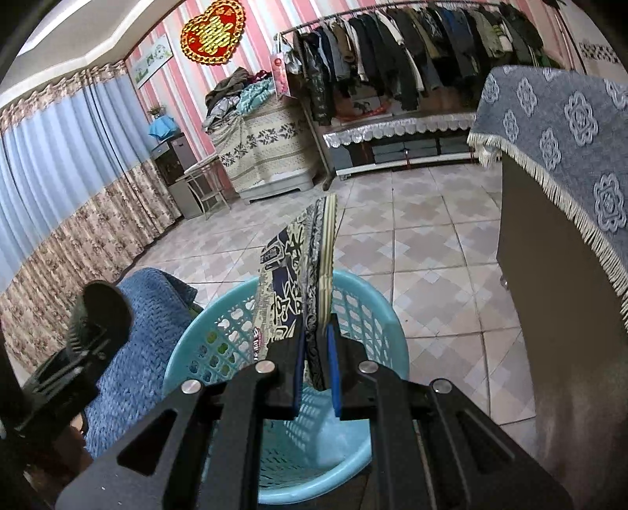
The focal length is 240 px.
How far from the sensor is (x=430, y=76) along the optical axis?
106.2 cm

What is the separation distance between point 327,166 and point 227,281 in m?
1.34

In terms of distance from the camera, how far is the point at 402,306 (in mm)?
781

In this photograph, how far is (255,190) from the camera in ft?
6.72

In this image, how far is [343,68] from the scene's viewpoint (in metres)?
1.16

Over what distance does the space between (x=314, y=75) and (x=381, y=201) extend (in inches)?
38.06

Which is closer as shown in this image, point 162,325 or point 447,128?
point 162,325

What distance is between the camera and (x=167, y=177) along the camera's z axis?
241.3cm

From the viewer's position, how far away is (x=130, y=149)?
202.7cm

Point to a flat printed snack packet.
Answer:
[291,283]

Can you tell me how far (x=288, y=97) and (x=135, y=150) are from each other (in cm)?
204.7

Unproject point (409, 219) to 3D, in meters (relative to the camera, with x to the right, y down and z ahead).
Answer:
(0.484, -0.197, 1.168)

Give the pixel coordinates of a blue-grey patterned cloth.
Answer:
(550, 130)

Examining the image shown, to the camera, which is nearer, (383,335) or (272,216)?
(383,335)

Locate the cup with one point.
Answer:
(102, 310)

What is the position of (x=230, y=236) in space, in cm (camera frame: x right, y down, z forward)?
(-63.2, -15.5, 173.9)

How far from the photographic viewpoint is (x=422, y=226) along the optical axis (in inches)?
42.83

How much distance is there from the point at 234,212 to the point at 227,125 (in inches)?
32.31

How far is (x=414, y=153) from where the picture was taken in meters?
1.58

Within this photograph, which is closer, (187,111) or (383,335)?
(383,335)
